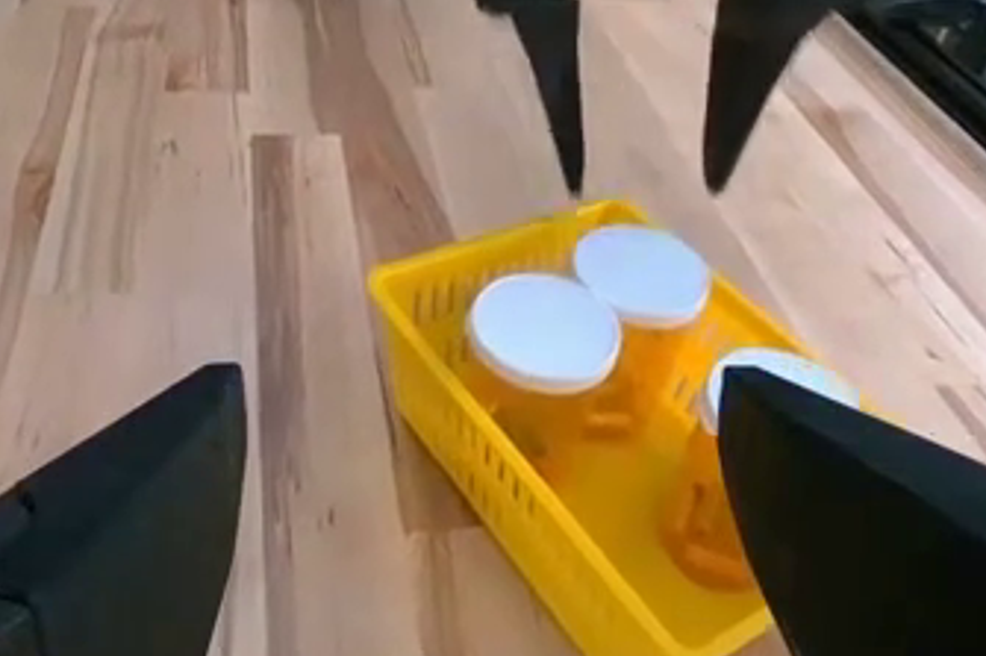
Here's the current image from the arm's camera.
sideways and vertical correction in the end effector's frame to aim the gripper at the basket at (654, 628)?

4.9cm to the right and 11.0cm down

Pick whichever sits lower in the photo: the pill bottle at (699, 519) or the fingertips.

the pill bottle at (699, 519)

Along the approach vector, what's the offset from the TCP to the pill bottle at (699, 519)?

roughly 15.3cm

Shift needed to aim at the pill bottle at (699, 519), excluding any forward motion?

8.1cm to the right and 13.1cm down

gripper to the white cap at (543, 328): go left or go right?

right

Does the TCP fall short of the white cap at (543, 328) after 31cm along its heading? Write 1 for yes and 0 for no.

0

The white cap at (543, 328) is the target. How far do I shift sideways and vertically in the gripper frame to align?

3.0cm to the right and 6.8cm down

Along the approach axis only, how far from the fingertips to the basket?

roughly 8.4cm

